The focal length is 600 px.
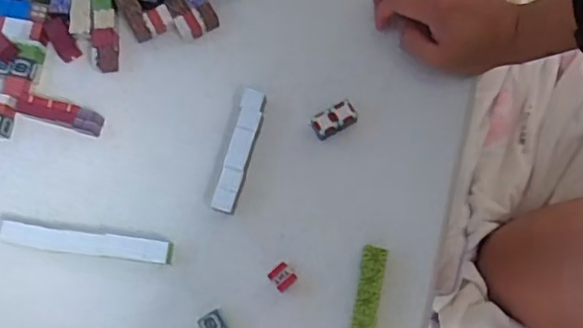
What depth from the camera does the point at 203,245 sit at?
0.573 meters

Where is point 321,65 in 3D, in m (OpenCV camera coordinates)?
(0.031, -0.101, 0.618)

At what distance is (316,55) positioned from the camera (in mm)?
622

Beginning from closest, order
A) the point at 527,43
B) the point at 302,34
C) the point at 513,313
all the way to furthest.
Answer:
the point at 527,43 → the point at 302,34 → the point at 513,313

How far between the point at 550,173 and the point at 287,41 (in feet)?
1.345

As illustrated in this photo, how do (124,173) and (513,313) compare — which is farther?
(513,313)

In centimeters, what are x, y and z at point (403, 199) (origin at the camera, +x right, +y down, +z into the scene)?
(10.6, 3.3, 57.1)

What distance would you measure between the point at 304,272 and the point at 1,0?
1.390ft

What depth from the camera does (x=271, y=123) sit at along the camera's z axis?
590 mm

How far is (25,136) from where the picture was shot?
2.006 feet

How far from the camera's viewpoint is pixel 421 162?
57.7 centimetres

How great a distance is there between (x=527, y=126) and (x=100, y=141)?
53.6cm

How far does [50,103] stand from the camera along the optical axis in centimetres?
59.3

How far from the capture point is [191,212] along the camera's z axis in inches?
22.94

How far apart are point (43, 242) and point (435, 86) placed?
0.409 meters

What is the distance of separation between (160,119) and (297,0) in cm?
19.0

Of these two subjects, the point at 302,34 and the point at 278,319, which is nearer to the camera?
the point at 278,319

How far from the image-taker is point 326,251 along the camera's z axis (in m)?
0.568

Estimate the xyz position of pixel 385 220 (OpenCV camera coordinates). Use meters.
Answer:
(0.089, 0.054, 0.568)

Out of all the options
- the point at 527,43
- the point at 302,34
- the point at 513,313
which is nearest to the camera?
the point at 527,43

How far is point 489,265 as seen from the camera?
727 mm

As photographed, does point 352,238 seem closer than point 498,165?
Yes

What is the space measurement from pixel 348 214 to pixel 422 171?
3.24 inches
